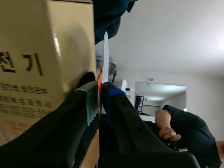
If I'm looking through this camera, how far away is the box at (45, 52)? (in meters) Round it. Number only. 0.11
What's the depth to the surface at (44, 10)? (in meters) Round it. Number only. 0.10
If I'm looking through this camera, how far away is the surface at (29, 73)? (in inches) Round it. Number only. 5
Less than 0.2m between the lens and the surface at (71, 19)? yes
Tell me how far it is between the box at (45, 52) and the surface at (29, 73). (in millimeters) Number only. 29
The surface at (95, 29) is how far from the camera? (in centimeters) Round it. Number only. 53
